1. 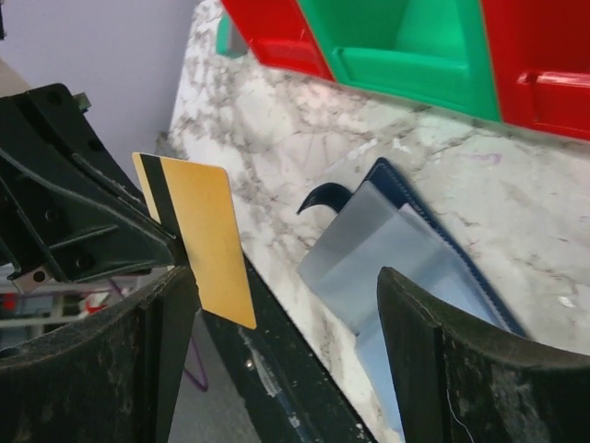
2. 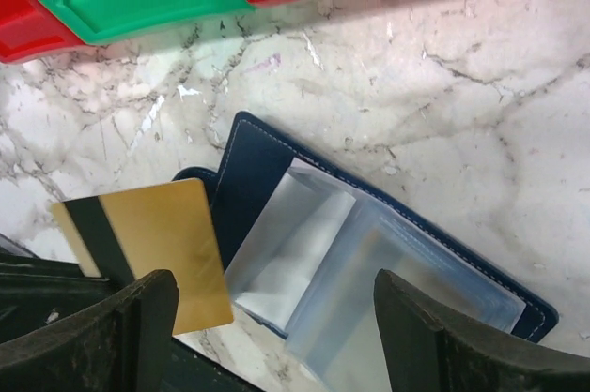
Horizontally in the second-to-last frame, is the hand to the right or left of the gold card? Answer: right
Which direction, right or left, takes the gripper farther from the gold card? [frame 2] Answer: right
